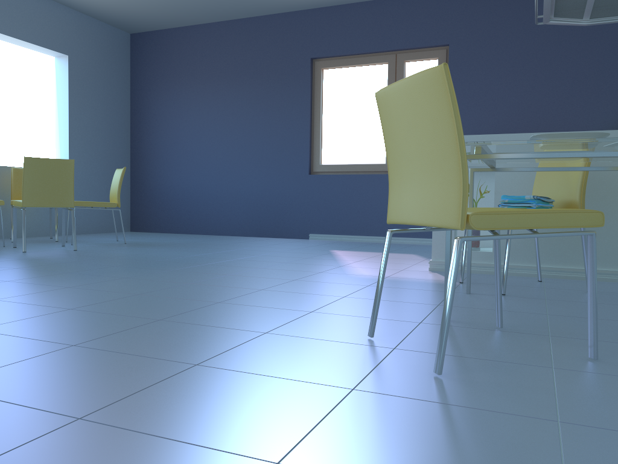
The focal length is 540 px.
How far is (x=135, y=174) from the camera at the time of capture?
6812 millimetres

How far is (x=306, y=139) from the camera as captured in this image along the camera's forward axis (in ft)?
19.3

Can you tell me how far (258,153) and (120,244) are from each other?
79.5 inches

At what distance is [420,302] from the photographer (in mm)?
2141

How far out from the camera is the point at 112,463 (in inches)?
30.8

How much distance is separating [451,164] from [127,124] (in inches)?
246

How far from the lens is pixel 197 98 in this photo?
21.0ft

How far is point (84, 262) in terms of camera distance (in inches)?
132

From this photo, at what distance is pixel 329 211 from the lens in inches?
228

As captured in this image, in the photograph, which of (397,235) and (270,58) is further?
(270,58)

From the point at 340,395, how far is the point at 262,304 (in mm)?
999

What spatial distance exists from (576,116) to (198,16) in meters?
4.13

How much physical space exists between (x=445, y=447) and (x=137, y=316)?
1.23m

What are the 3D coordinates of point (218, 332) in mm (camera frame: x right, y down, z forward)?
(-267, 298, 1585)

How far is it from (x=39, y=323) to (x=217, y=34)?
17.3ft

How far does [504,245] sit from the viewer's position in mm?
3046

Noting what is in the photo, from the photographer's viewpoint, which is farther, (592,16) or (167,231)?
(167,231)

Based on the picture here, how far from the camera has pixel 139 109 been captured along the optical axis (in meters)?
6.75

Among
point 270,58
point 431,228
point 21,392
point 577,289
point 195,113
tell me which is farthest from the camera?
point 195,113

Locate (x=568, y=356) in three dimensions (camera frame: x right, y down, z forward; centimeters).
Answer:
(67, 32, 139)

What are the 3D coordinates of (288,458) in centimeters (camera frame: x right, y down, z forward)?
(-3, 34, 81)

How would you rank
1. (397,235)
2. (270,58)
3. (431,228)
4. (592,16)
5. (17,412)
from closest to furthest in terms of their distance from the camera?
(17,412), (431,228), (592,16), (397,235), (270,58)

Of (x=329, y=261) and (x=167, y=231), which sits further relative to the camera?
(x=167, y=231)
